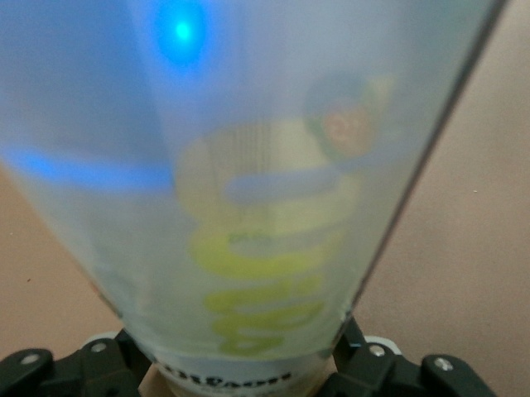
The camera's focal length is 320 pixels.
The can seen at column 248, row 191 is located 7 centimeters from the end effector's fingertips.
